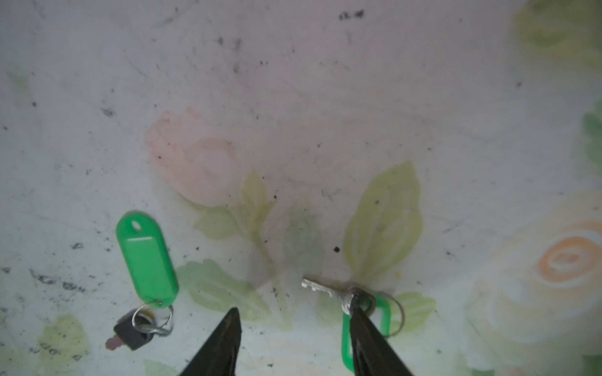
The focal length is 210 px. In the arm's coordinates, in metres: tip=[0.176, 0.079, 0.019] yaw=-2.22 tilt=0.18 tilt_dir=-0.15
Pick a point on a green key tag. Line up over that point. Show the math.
Green key tag: at (141, 240)
Where the gripper would land: (298, 298)
Error right in the image ≈ -0.076 m
Error up in the image ≈ 0.027 m
Image right, in the arm's axes = (cos(yaw), sin(yaw)) = (cos(-2.22), sin(-2.22)) = (-0.605, -0.797)
Image up, in the arm's axes = (-sin(yaw), cos(yaw)) = (0.797, -0.605)
Move = error right × image right + error up × image up = -0.076 × (-0.605, -0.797) + 0.027 × (0.797, -0.605) = (0.067, 0.044) m
New position = tip + move = (0.176, 0.079) + (0.067, 0.044) = (0.243, 0.123) m
Length of the move = √(0.067² + 0.044²) = 0.080 m
Lined up to begin with (within 0.02 m)? 0.080 ≥ 0.02, so no
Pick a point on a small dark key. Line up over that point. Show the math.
Small dark key: at (128, 337)
Where the gripper would land: (298, 298)
Error right in the image ≈ -0.095 m
Error up in the image ≈ -0.029 m
Image right, in the arm's axes = (cos(yaw), sin(yaw)) = (cos(-2.22), sin(-2.22)) = (-0.605, -0.797)
Image up, in the arm's axes = (-sin(yaw), cos(yaw)) = (0.797, -0.605)
Move = error right × image right + error up × image up = -0.095 × (-0.605, -0.797) + (-0.029) × (0.797, -0.605) = (0.034, 0.093) m
New position = tip + move = (0.176, 0.079) + (0.034, 0.093) = (0.210, 0.172) m
Length of the move = √(0.034² + 0.093²) = 0.099 m
Lined up to begin with (within 0.02 m)? 0.099 ≥ 0.02, so no
